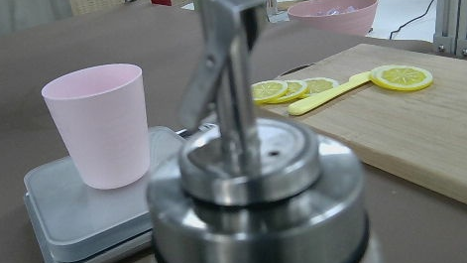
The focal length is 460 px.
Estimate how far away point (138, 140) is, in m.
0.353
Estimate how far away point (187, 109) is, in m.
0.169
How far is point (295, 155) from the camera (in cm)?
17.1
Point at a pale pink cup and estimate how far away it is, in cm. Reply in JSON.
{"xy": [95, 103], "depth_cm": 31.8}
